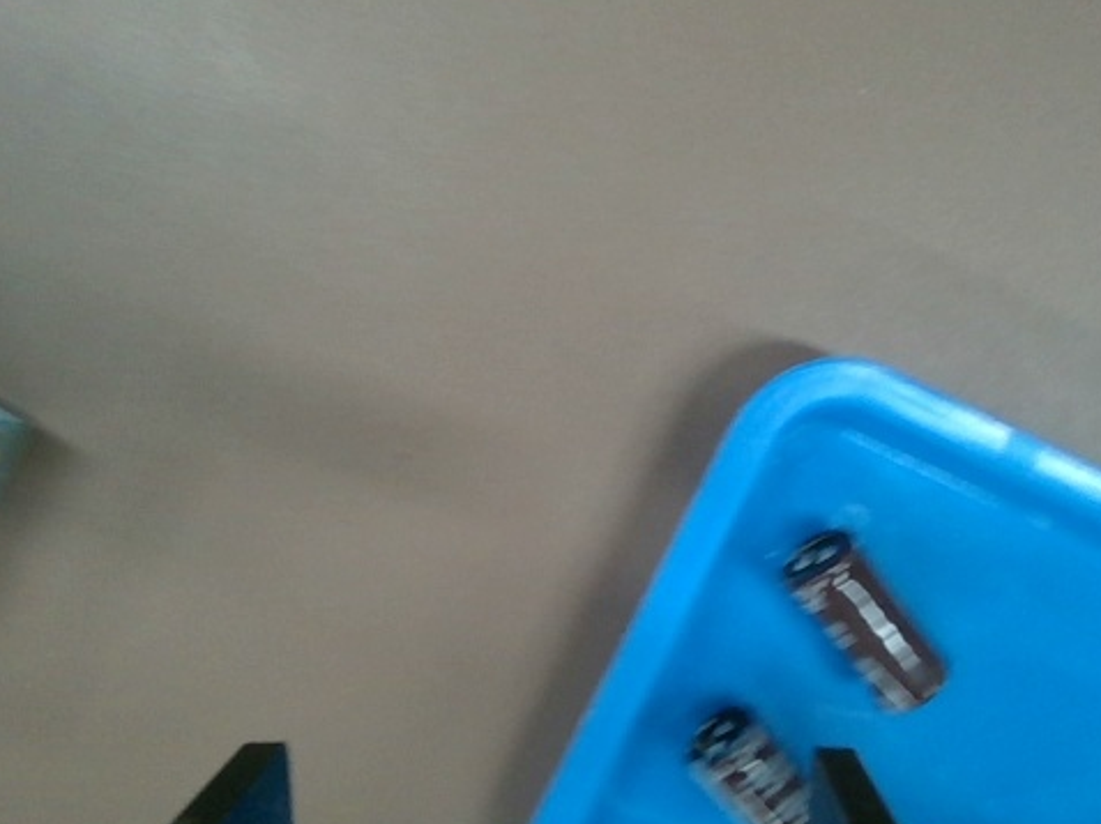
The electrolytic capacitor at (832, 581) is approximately 0.024 metres in width.
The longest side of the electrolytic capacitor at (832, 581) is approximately 0.068 metres.
